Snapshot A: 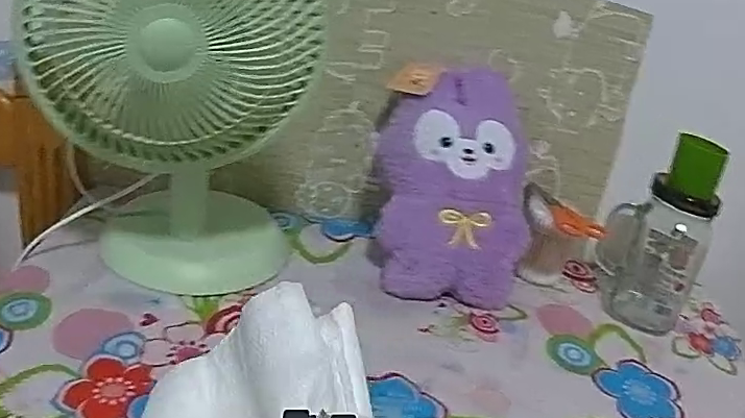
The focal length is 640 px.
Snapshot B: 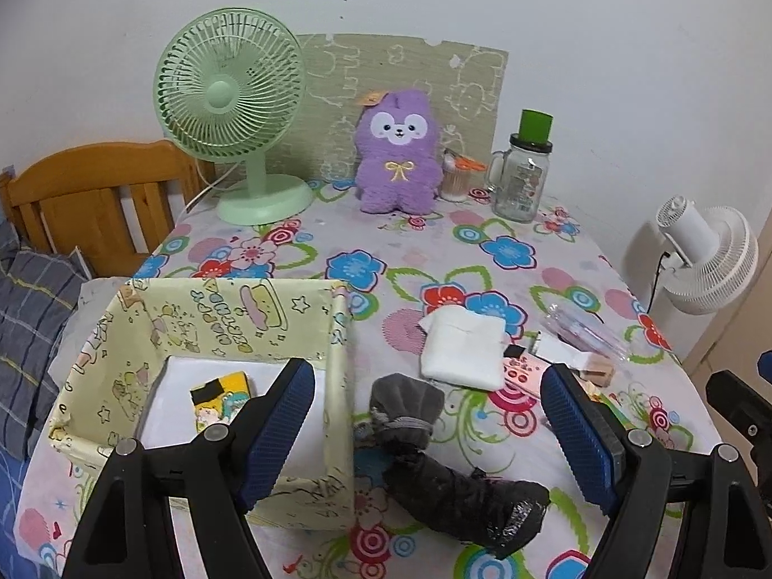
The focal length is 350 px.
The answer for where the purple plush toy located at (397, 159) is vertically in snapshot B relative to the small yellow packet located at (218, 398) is up.
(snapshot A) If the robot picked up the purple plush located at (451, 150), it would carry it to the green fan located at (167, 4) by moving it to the left in the frame.
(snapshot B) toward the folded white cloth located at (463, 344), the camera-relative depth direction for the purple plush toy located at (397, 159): closer
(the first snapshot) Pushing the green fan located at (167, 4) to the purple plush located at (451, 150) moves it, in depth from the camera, farther
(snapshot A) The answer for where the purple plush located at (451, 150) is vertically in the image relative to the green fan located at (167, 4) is down.
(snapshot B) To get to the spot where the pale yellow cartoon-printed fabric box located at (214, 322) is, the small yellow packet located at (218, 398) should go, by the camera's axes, 0.5 in to the left, 2.2 in up and 0.9 in forward.
